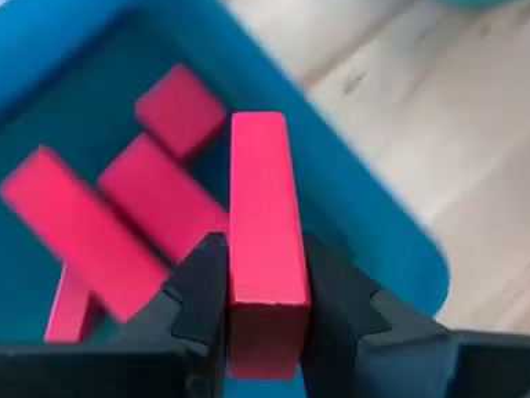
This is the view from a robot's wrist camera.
Not the length, the width: how wide is the red bar?
Answer: The red bar: about 1.4 centimeters.
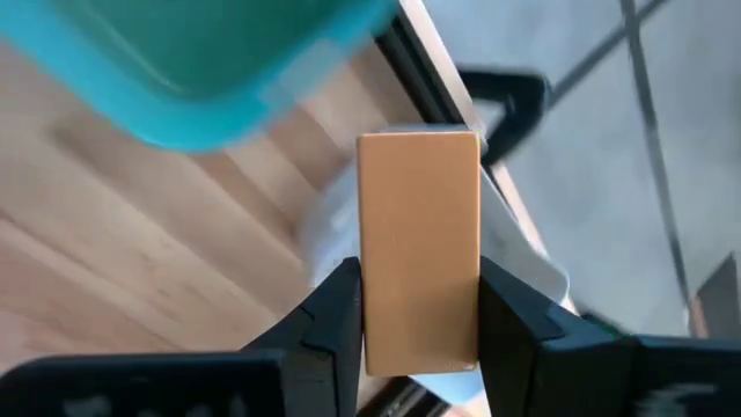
Not the length, the width: how wide is the orange block?
Answer: The orange block: about 2.8 centimeters.
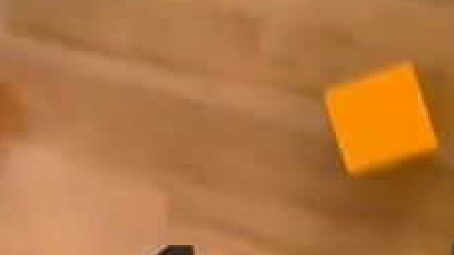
Not the length, the width: how wide is the orange cube?
Answer: The orange cube: about 3.1 centimeters.
